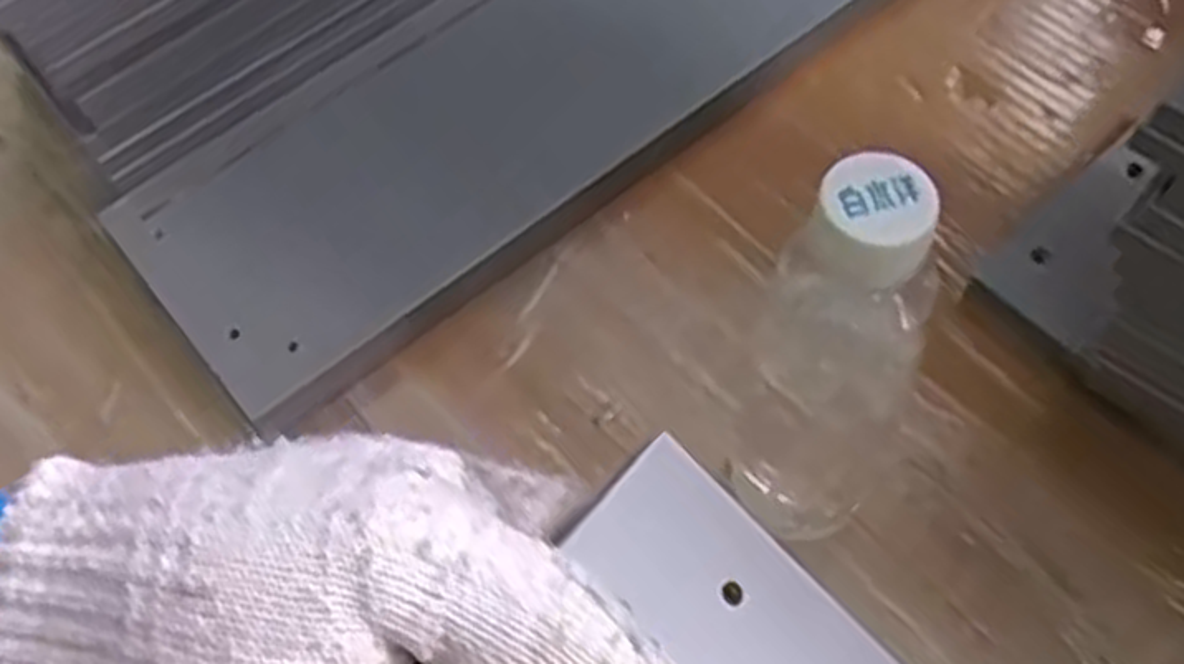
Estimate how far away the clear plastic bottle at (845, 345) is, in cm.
39.0
